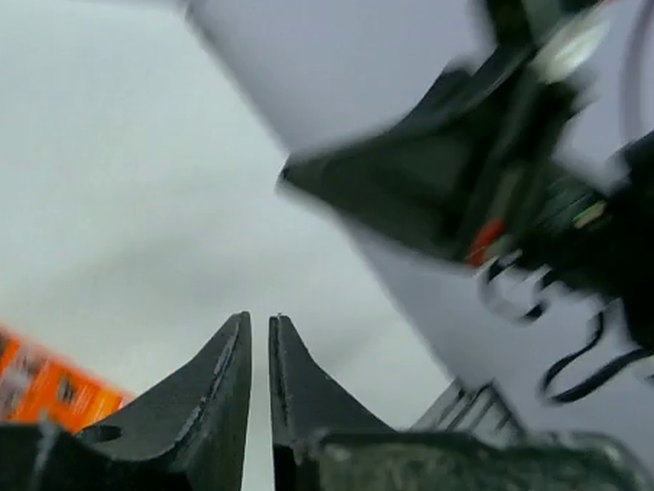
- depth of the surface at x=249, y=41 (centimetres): 89
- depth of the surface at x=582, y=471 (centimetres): 3
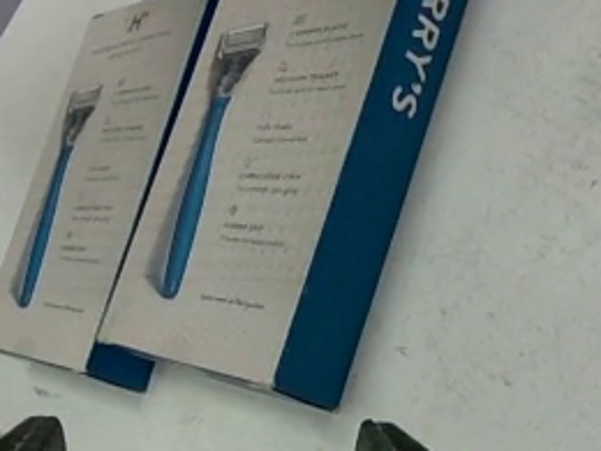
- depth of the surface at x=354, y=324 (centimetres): 32
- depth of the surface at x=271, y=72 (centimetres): 36
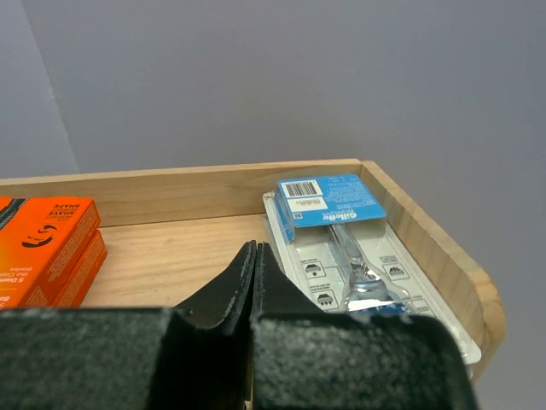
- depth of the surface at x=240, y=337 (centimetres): 7
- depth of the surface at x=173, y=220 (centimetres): 34
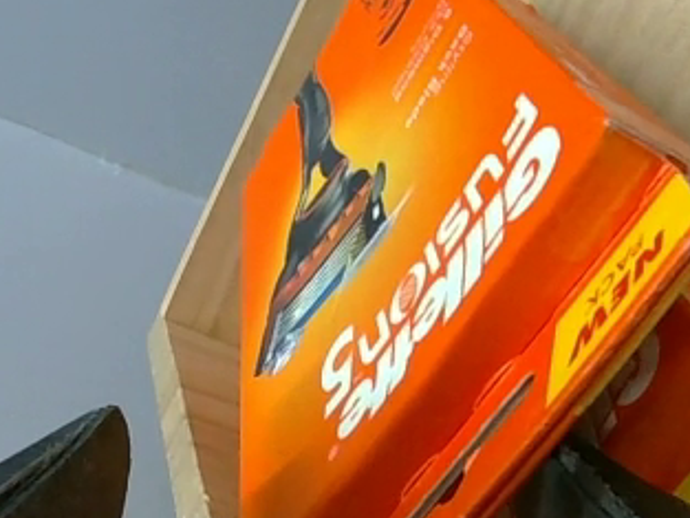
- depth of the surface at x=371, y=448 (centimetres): 14
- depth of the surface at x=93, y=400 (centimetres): 46
